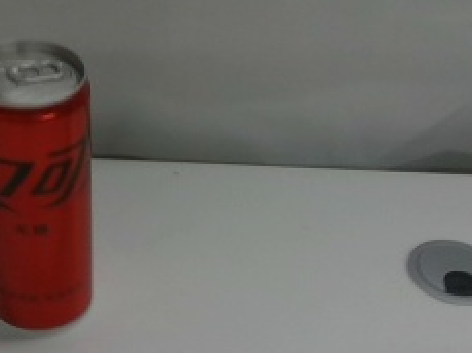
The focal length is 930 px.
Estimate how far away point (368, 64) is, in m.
0.623
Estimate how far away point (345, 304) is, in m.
0.536
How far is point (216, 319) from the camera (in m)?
0.518
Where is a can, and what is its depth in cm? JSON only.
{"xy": [31, 187], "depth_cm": 42.7}
